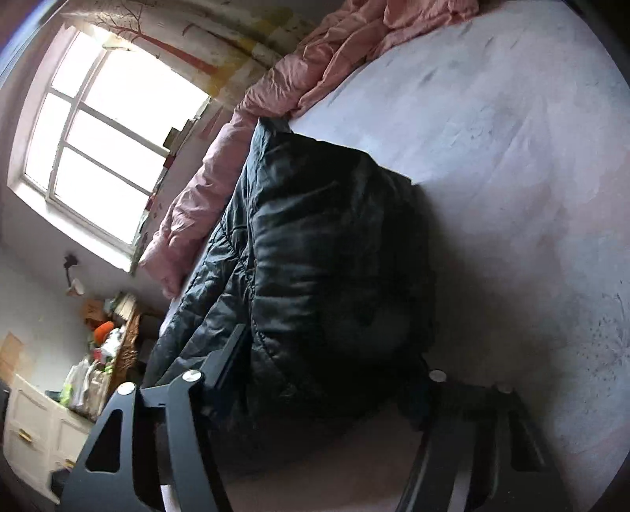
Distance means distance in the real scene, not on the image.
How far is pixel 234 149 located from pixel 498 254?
0.904 meters

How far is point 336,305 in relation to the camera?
0.299 ft

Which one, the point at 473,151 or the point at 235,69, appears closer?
the point at 473,151

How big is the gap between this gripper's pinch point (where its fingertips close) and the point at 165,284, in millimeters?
1037

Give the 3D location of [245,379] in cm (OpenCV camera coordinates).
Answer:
(-2.8, 4.7, 9.1)

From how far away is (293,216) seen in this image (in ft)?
0.330

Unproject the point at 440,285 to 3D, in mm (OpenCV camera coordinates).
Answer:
(61, 9, 106)

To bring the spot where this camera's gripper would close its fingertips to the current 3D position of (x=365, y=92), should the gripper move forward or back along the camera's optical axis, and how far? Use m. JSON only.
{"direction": "forward", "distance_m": 0.197}

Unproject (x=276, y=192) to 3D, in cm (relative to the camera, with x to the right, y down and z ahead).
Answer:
(-1.7, -3.3, 10.5)

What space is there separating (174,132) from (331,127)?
3.500 feet

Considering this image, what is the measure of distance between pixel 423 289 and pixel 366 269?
0.108 feet

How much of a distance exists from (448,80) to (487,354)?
259mm

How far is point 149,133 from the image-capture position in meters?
1.017

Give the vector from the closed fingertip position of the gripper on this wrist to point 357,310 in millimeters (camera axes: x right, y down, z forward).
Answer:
(16, -20, -36)

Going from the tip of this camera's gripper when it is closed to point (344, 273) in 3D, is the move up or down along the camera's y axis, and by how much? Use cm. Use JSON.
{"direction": "up", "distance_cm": 3.4}

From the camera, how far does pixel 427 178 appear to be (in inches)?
5.64

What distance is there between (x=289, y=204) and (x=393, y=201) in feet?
0.169

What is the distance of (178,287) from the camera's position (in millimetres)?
945

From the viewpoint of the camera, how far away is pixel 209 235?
88.6 centimetres

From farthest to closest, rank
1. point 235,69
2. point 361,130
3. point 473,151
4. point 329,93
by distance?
point 235,69 > point 329,93 > point 361,130 > point 473,151

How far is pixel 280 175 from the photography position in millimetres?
105

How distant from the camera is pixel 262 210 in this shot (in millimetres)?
107

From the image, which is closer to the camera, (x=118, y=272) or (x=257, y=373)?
(x=257, y=373)

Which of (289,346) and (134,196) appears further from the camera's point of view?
(134,196)

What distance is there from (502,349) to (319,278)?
79 millimetres

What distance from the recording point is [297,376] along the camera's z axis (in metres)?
0.087

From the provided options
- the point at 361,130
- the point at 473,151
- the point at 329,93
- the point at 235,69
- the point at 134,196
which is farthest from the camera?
the point at 134,196
